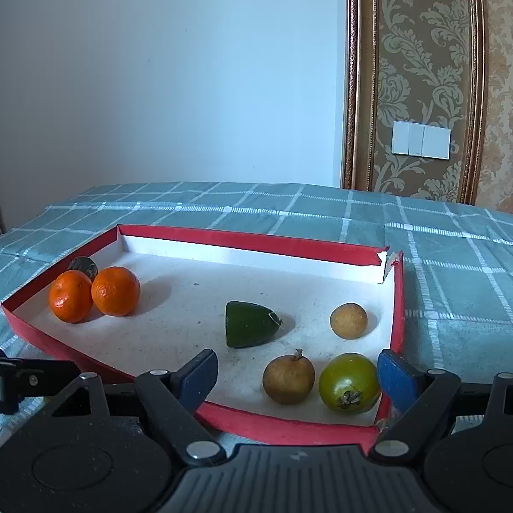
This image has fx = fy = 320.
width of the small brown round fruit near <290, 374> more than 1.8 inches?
no

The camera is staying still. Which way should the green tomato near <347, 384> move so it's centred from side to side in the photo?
left

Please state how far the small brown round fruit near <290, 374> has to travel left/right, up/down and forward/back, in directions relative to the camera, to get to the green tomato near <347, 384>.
right 1.2 inches / down 0.1 inches / back 0.4 inches

